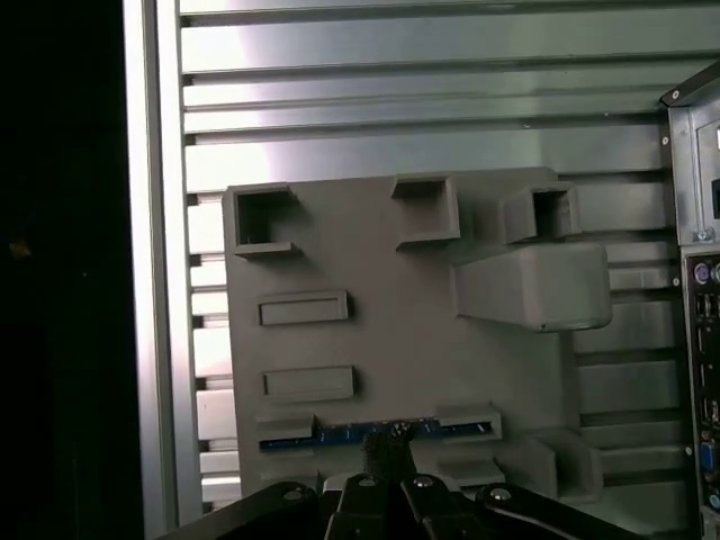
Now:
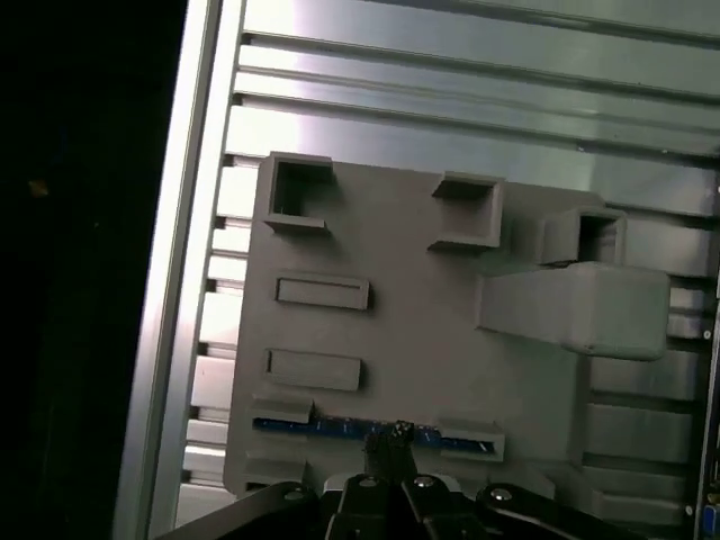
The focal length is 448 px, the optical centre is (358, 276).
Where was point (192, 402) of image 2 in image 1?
[200, 436]
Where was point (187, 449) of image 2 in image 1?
[203, 482]
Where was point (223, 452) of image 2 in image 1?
[238, 479]
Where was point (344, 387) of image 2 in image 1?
[341, 395]
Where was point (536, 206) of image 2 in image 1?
[492, 190]
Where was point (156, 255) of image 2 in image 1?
[140, 303]
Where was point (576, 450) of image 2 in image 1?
[571, 414]
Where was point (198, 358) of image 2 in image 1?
[198, 393]
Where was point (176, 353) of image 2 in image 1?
[175, 392]
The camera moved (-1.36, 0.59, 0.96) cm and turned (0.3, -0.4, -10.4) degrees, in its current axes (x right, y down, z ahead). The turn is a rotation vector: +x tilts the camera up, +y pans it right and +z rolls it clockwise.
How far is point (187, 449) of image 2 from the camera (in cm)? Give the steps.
In image 1: (203, 482)
Lens distortion: small
Corrected for the turn = (203, 482) rotated by (-0.3, 0.4, 10.4) degrees = (171, 453)
Disparity in x = 171 − 187 = -16 px
Pixels from centre = 171 − 358 = -187 px
Depth = (focal length × move right − pixels from centre × move ahead) / disparity = (448 × (-1.36) − (-187) × 0.96) / (-16) = (-609.28 − (-179.52)) / (-16) = -429.76 / (-16) = 26.9 cm
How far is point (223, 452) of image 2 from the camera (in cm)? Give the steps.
In image 1: (238, 479)
Lens distortion: small
Corrected for the turn = (238, 479) rotated by (-0.3, 0.4, 10.4) degrees = (206, 457)
Disparity in x = 206 − 223 = -17 px
Pixels from centre = 206 − 358 = -152 px
Depth = (focal length × move right − pixels from centre × move ahead) / disparity = (448 × (-1.36) − (-152) × 0.96) / (-17) = (-609.28 − (-145.92)) / (-17) = -463.36 / (-17) = 27.3 cm
